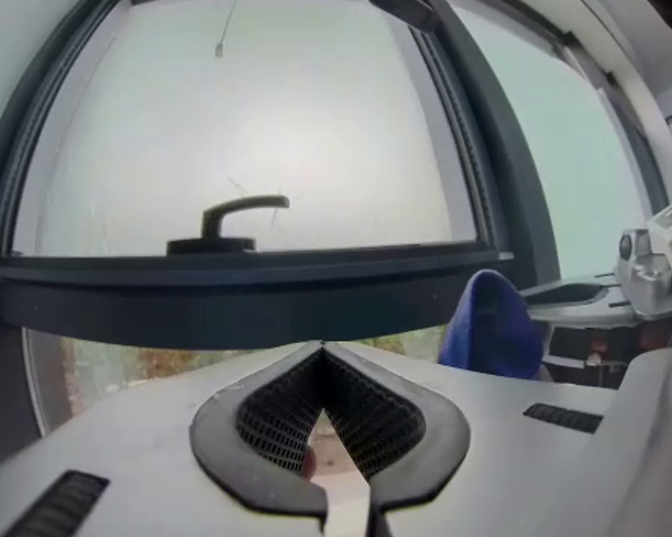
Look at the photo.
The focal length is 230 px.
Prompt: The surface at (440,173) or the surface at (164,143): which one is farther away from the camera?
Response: The surface at (440,173)

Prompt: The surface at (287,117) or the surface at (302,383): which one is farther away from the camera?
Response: The surface at (287,117)

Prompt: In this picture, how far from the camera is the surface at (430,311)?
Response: About 28.2 cm

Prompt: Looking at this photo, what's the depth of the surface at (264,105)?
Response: About 28.3 cm

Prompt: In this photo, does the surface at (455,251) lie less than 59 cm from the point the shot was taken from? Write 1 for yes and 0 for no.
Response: 1

